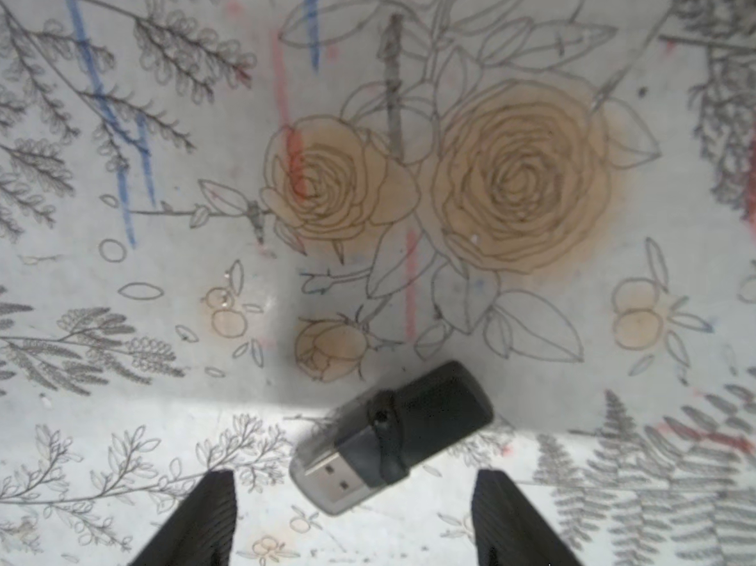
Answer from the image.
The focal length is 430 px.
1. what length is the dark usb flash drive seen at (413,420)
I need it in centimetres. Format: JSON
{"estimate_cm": 5.4}
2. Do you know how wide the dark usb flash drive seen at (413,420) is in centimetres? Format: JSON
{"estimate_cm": 2.0}
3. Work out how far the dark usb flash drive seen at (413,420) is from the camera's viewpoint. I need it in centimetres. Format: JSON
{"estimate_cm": 10.5}
